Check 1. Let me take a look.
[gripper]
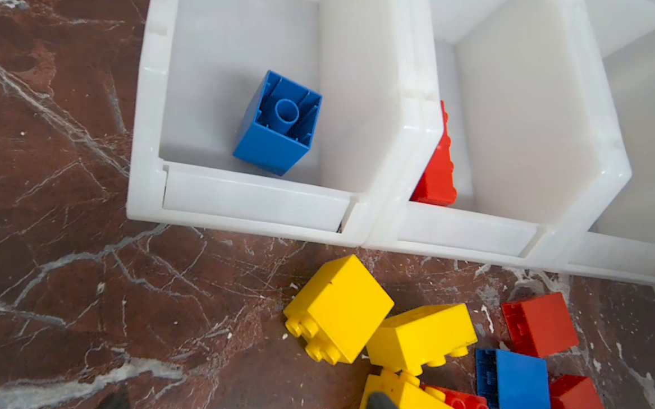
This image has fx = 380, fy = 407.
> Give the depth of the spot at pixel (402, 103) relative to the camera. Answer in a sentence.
The range from the camera to the spot at pixel (402, 103) is 17.9 centimeters.
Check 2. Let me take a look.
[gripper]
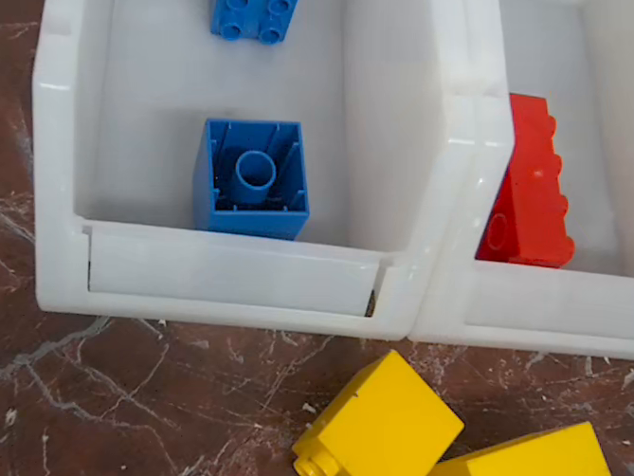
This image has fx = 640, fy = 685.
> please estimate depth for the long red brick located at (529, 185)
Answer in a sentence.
The long red brick located at (529, 185) is at a depth of 24.8 centimeters.
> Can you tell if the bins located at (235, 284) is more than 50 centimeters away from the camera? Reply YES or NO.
NO
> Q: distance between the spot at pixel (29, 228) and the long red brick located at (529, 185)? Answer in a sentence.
The direct distance between the spot at pixel (29, 228) and the long red brick located at (529, 185) works out to 18.2 centimeters.
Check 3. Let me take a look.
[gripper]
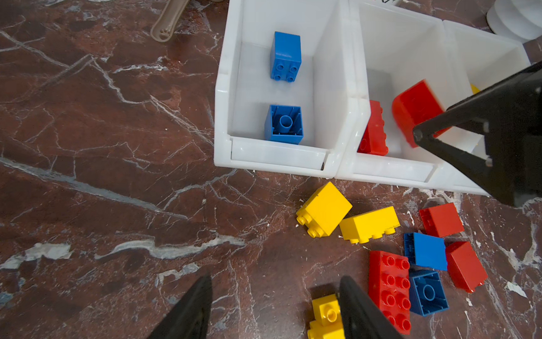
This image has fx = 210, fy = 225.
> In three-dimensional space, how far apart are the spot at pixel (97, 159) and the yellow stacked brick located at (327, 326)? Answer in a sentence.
The distance separating the spot at pixel (97, 159) and the yellow stacked brick located at (327, 326) is roughly 25.7 centimeters.
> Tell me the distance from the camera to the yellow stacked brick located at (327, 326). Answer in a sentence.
The camera's distance to the yellow stacked brick located at (327, 326) comes out to 18.2 centimeters.
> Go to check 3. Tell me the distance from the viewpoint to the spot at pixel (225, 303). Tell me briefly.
The spot at pixel (225, 303) sits 19.1 centimeters from the camera.
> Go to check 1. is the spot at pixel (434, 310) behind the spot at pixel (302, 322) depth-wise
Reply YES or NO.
YES
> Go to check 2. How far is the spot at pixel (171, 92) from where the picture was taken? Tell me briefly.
The spot at pixel (171, 92) sits 25.5 centimeters from the camera.
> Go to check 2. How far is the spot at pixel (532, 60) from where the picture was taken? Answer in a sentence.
The depth at the spot at pixel (532, 60) is 31.7 centimeters.
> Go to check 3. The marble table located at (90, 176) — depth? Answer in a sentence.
The range from the camera to the marble table located at (90, 176) is 20.1 centimeters.
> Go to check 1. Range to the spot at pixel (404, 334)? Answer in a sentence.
The estimated depth of the spot at pixel (404, 334) from the camera is 20.5 centimeters.
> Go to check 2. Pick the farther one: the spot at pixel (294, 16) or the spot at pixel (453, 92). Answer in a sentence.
For the spot at pixel (294, 16) versus the spot at pixel (453, 92), the deeper object is the spot at pixel (294, 16).
